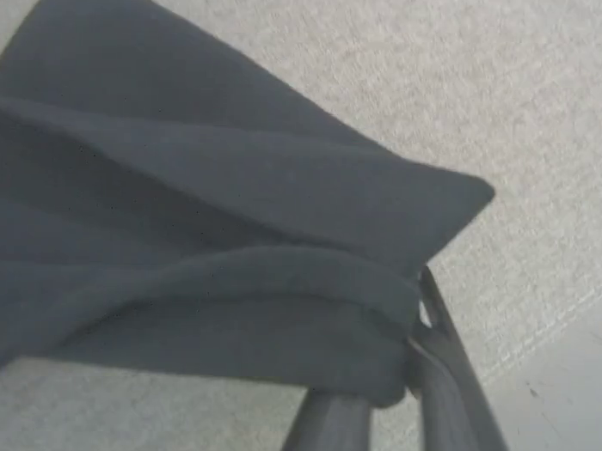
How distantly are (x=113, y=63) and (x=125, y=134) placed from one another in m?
0.04

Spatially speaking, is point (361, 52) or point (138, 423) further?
point (361, 52)

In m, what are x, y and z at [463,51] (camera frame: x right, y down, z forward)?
(0.071, -0.077, 0.178)

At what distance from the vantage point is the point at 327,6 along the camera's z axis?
0.600ft

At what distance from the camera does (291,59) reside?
0.18m

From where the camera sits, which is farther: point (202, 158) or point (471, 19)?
point (471, 19)

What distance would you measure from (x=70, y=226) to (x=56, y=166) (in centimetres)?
2.2

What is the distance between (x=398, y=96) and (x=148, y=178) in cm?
10.1

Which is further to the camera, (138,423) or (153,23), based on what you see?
(153,23)

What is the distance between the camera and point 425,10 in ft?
0.60

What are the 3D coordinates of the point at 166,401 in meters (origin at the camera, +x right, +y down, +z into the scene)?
(-0.044, 0.059, 0.149)

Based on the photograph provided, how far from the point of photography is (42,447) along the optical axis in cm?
14.6

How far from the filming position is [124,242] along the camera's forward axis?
152 mm

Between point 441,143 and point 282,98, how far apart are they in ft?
0.22

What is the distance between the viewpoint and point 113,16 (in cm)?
17.2

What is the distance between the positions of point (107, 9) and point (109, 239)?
0.291 feet

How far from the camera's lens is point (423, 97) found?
0.570 feet

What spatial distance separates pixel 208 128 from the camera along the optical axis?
15.8 centimetres

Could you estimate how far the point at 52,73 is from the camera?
0.17 m

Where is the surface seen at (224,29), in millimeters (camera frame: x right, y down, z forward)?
(-30, -79, 179)

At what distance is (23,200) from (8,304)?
0.04m
